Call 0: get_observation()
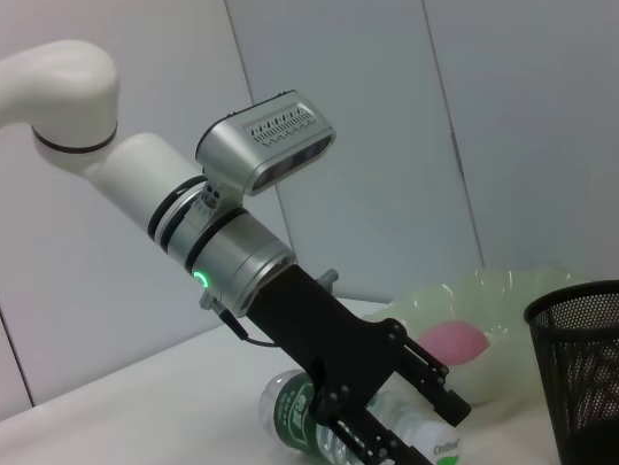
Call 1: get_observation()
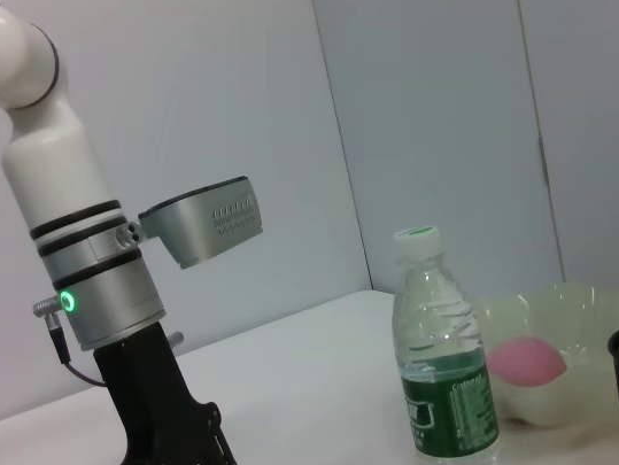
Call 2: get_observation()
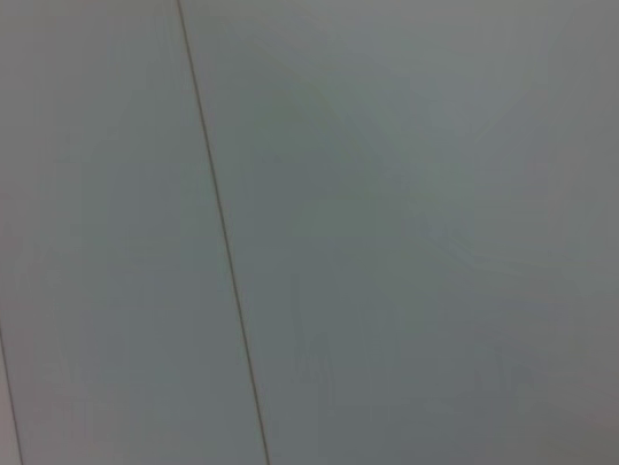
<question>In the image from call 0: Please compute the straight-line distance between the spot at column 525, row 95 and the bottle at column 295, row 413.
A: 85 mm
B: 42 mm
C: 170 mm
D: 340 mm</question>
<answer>D</answer>
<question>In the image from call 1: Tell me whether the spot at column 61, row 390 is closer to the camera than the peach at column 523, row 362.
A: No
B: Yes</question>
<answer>A</answer>
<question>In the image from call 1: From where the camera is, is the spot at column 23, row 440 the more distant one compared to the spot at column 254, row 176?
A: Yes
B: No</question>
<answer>B</answer>
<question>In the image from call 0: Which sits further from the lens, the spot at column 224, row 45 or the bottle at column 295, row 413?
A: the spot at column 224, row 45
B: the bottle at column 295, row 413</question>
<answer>A</answer>
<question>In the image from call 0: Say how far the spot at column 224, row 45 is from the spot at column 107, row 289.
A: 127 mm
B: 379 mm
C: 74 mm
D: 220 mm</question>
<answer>B</answer>
